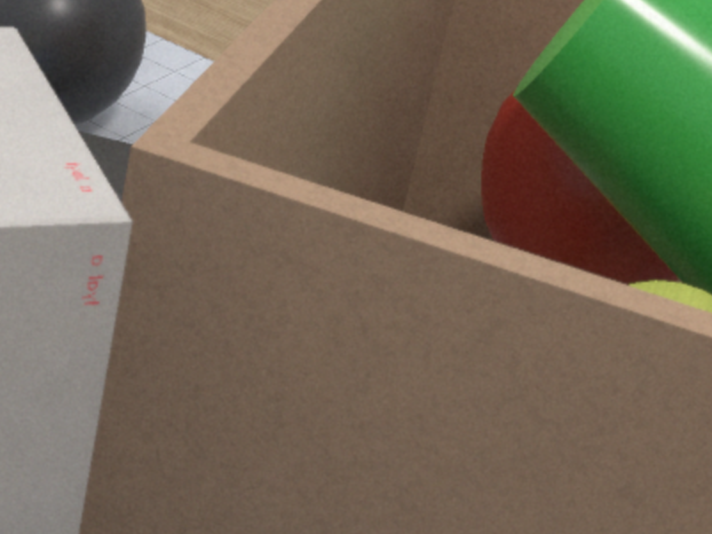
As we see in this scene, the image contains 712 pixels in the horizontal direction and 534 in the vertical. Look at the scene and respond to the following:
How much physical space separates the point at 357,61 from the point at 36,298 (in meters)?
0.221

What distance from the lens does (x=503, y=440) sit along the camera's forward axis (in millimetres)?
453

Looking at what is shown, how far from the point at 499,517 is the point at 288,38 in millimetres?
127

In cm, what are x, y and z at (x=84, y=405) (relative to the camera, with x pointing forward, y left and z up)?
(41.7, 5.2, -2.7)

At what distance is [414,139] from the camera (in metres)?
0.743

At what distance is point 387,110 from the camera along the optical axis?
67.4 centimetres

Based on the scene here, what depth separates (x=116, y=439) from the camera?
483 millimetres

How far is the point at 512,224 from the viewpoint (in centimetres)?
65.1

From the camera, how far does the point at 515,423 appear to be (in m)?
0.450

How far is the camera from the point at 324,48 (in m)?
0.554

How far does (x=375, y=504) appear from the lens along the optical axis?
0.470m

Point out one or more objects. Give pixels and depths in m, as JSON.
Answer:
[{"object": "ball", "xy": [59, 13], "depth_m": 0.760}]

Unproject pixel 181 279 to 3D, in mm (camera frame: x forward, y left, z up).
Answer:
(459, 37, -3)
